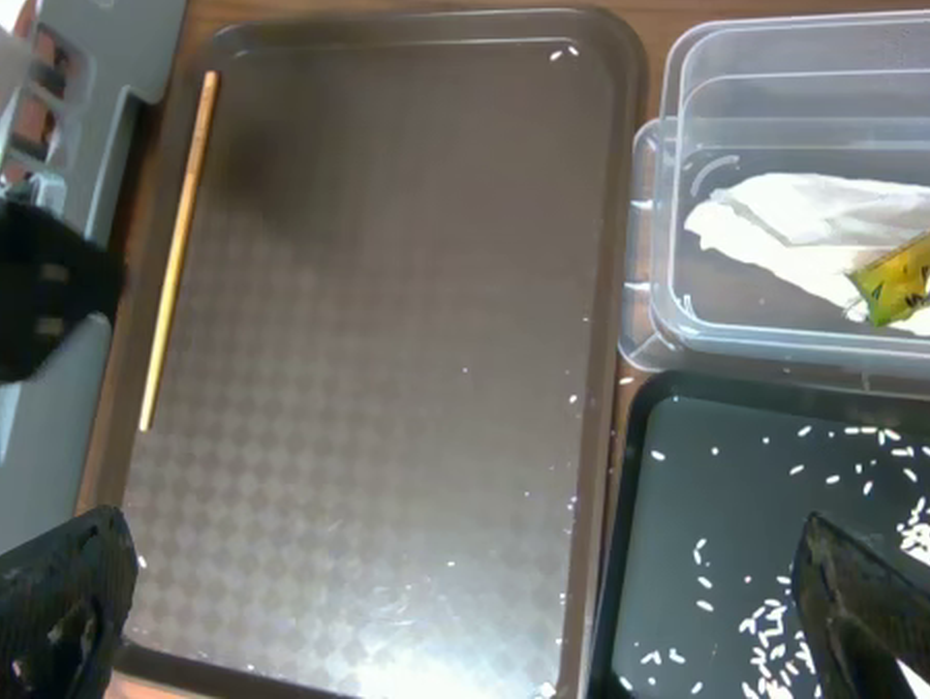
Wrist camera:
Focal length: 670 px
fingertip plane to the black tray at [730, 499] ... 19.3 centimeters
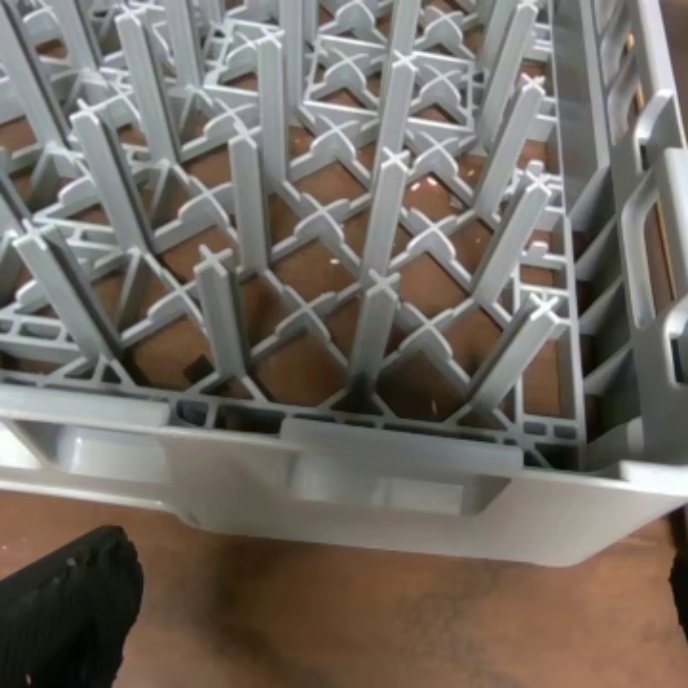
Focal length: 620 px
fingertip plane to the grey dish rack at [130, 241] ... 18.5 centimeters
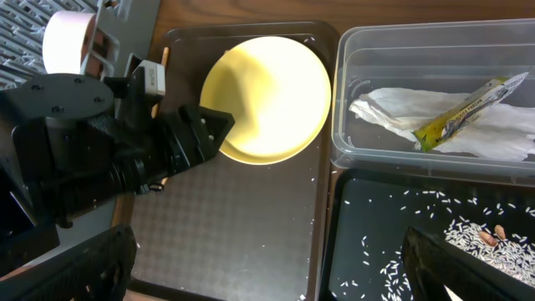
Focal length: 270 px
fingertip plane to the black tray at [376, 220] ... 19.3 centimeters
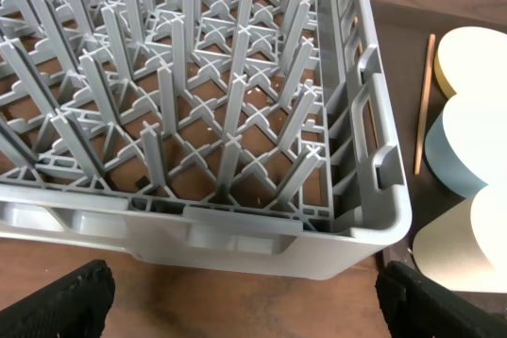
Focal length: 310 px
fingertip plane to the grey dish rack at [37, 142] ... 16.6 centimeters
